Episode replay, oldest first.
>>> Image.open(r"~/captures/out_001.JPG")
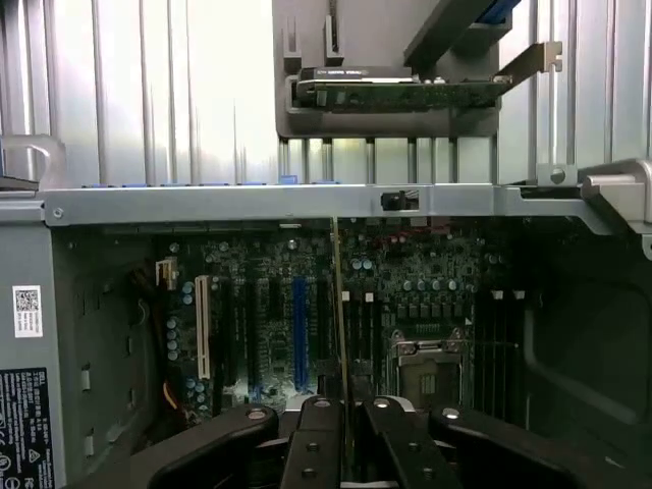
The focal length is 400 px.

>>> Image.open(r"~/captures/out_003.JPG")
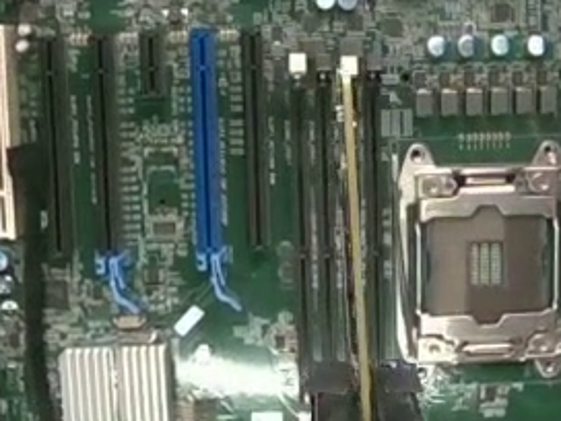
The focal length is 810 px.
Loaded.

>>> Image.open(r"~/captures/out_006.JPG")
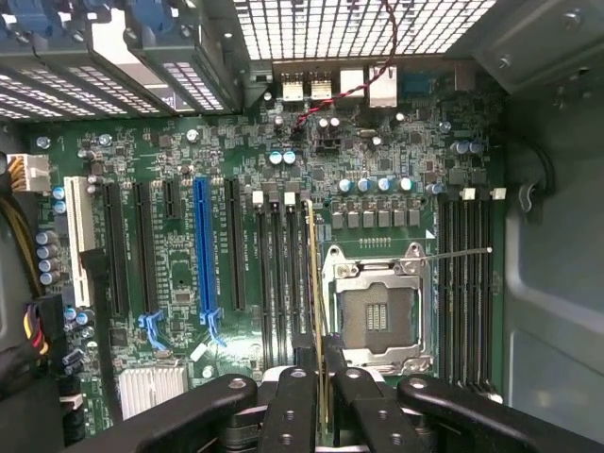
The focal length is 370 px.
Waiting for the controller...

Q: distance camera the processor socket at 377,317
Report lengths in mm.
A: 263
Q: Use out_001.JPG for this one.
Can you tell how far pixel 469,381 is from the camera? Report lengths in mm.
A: 375
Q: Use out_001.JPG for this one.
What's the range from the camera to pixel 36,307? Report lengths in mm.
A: 198
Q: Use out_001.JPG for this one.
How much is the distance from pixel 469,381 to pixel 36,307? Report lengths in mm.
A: 344
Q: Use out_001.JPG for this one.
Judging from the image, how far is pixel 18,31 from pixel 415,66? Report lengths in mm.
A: 342
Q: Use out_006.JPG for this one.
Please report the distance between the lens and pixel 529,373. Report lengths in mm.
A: 245
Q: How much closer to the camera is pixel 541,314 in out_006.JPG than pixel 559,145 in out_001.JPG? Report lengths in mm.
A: 147
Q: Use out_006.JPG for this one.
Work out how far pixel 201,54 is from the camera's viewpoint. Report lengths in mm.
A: 151
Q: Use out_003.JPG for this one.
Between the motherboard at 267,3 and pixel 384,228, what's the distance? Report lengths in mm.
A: 107
